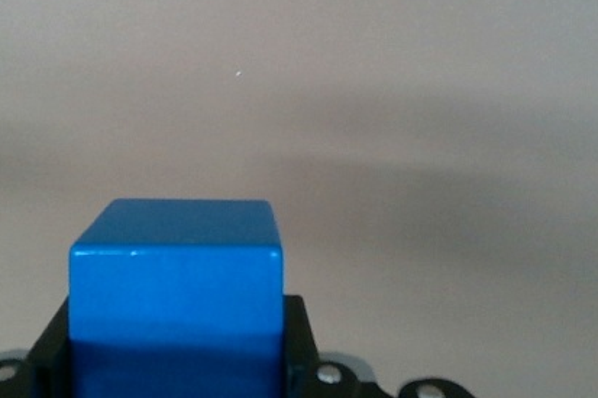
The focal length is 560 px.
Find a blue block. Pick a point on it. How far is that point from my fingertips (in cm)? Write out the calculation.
Where the fingertips would meet: at (188, 326), depth: about 16.4 cm
Blue block: at (174, 278), depth: about 13.0 cm
Forward = object depth - fingertip depth = 13.0 - 16.4 = -3.4 cm
Right of the fingertips: about -0.1 cm
Down from the fingertips: about -2.3 cm
Straight-line distance = sqrt(forward^2 + right^2 + down^2) = sqrt((-3.4)^2 + (-0.1)^2 + (-2.3)^2) = 4.1 cm
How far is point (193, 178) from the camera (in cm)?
42.0
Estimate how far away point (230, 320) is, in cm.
13.0
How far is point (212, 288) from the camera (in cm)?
13.0
